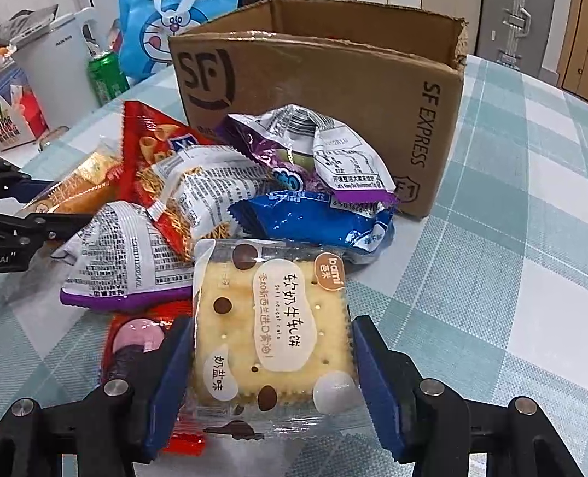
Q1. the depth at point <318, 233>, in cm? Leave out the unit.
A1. 16.1

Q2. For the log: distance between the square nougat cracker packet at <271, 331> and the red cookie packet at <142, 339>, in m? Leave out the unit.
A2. 0.076

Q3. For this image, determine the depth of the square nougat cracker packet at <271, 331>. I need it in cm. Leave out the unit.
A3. 11.2

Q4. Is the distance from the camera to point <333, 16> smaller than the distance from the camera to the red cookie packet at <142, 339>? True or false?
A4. false

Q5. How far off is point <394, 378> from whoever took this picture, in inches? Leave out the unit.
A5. 3.2

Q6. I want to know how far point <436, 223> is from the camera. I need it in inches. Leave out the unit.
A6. 8.7

